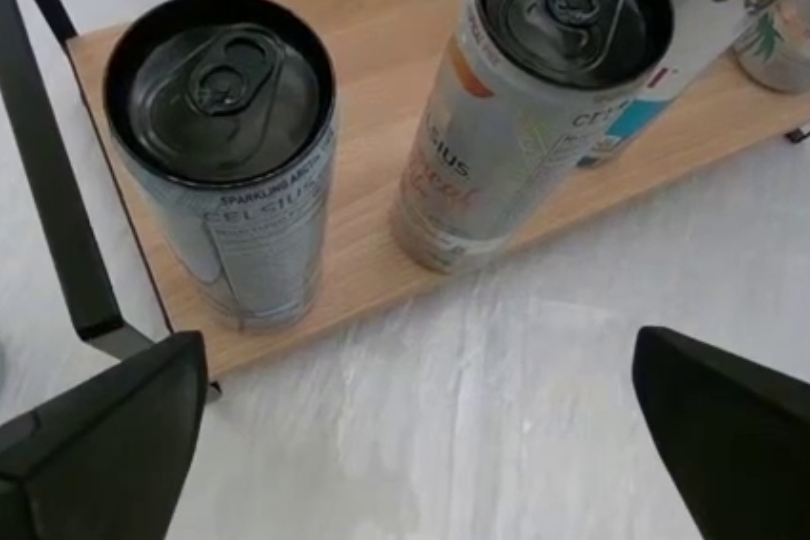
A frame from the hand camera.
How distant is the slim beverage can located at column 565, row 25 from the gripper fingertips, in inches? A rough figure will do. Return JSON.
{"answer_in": 4}
